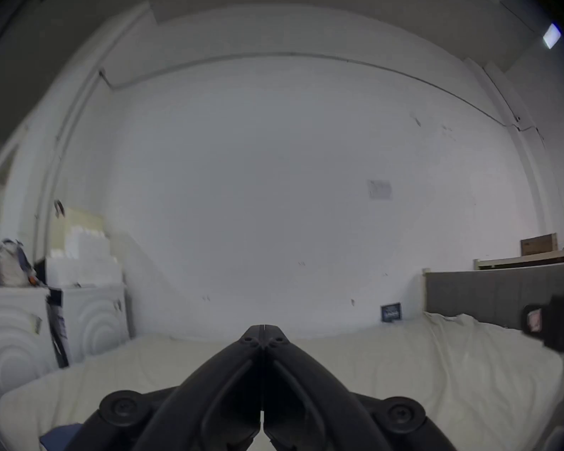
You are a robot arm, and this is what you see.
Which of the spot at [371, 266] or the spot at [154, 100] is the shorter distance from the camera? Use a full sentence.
Between the spot at [371, 266] and the spot at [154, 100], the one closer to the camera is the spot at [371, 266].
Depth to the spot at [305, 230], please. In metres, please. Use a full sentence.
The picture puts the spot at [305, 230] at a depth of 1.34 m.
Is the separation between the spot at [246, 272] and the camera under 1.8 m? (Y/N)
Y.
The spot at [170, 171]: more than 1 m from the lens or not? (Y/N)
Y.
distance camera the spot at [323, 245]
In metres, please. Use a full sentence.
The spot at [323, 245] appears at a camera distance of 1.33 m.
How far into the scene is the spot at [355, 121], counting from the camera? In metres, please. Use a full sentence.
In camera coordinates, the spot at [355, 121] has a depth of 1.59 m.
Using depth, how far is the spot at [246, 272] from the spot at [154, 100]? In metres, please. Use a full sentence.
The spot at [154, 100] lies at a distance from the spot at [246, 272] of about 1.96 m.
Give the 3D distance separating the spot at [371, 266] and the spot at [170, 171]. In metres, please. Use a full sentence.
A straight line from the spot at [371, 266] to the spot at [170, 171] would be 1.65 m long.
